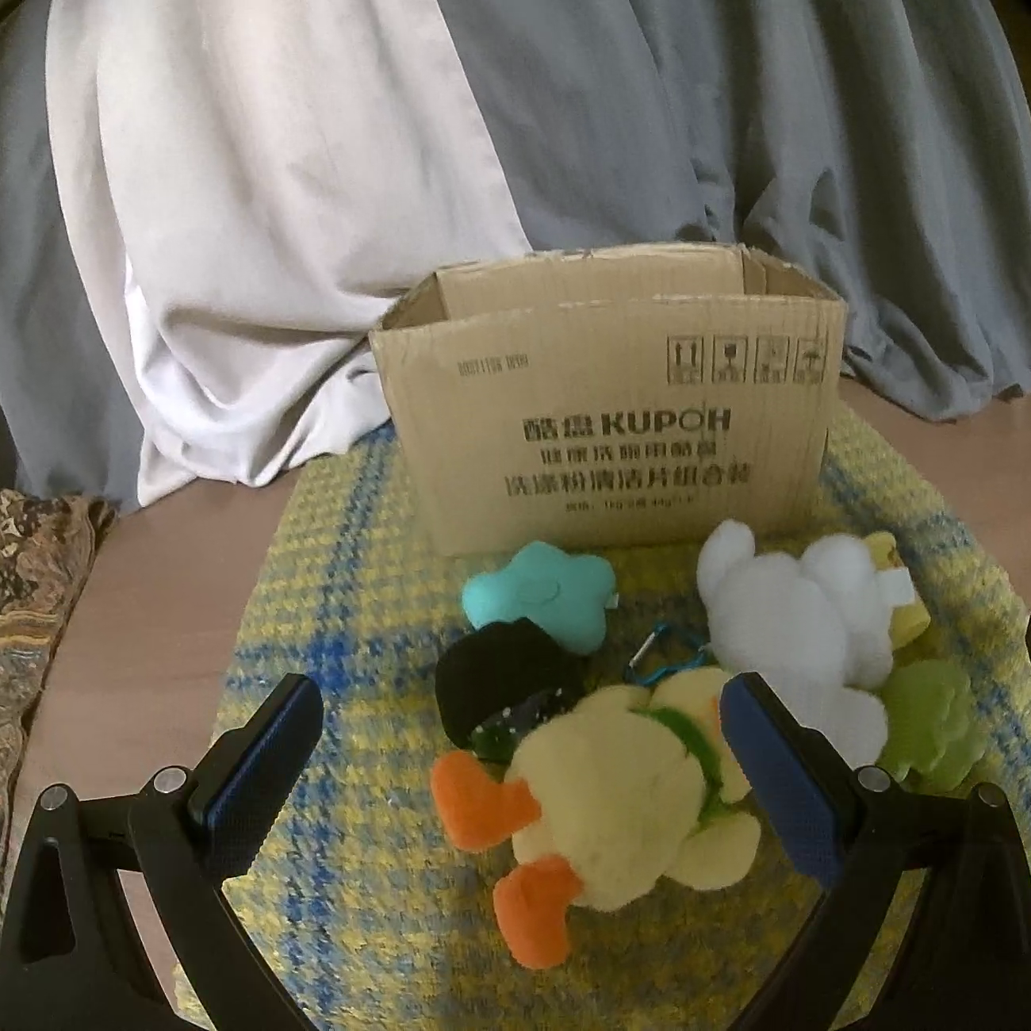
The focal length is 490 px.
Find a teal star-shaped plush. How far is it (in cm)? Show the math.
Pixel: (564, 592)
Opposite edges: (475, 576), (605, 610)
Apparent size = √((605 − 475)² + (610 − 576)²) = 134 px
True size ≈ 7.1 cm
Depth = focal length × true size / apparent size = 490 × 7.1 / 134 = 26.0 cm
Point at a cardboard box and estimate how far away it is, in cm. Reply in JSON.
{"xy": [621, 395], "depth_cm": 21.9}
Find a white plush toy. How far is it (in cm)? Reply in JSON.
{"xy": [806, 621], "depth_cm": 17.1}
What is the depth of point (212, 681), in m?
0.266
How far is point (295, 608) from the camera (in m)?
0.301
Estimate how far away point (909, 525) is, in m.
0.257
